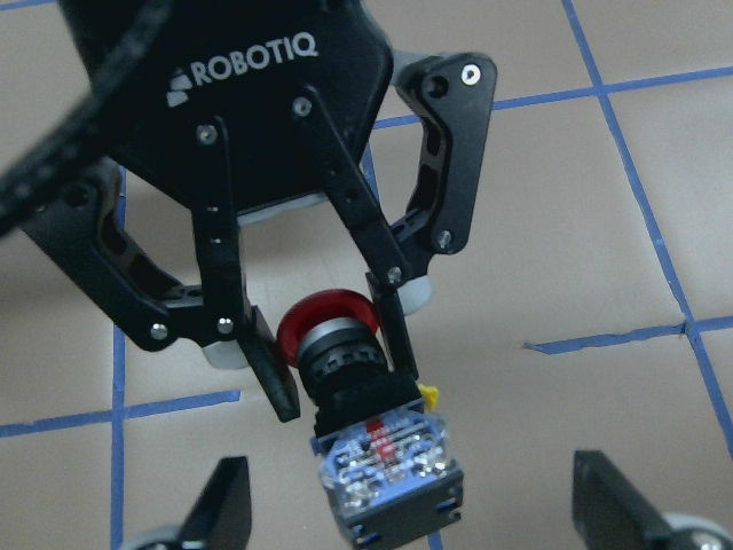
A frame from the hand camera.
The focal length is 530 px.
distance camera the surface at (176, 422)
Roughly 432 mm.
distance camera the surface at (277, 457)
Roughly 419 mm.
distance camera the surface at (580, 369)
Roughly 431 mm.
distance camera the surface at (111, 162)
Roughly 150 mm.
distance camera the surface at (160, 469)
Roughly 420 mm.
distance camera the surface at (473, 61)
Roughly 150 mm.
